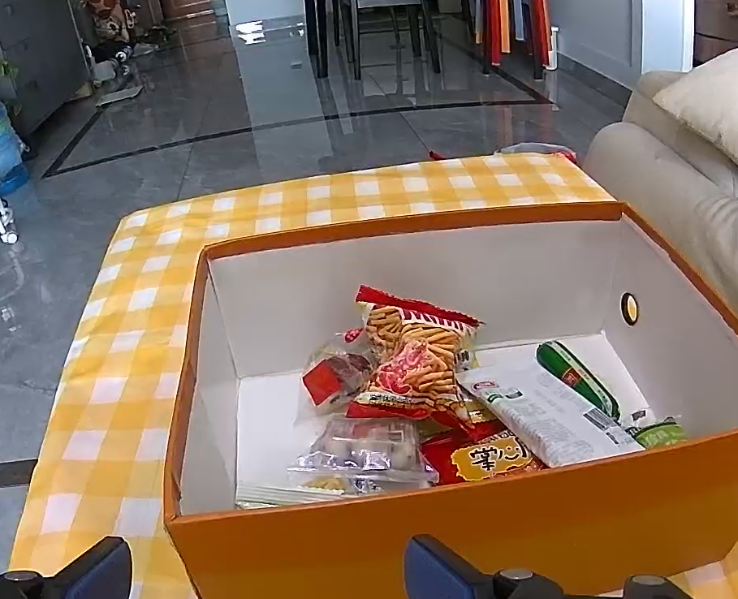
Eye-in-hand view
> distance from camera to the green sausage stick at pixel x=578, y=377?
38.6 cm
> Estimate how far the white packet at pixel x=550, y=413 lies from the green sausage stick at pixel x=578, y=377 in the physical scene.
5.3 cm
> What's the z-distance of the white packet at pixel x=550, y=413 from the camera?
34.7 cm
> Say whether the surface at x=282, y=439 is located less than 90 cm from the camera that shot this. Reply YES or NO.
YES
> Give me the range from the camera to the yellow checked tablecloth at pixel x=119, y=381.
45.1 cm
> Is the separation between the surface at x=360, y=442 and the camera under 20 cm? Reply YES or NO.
NO
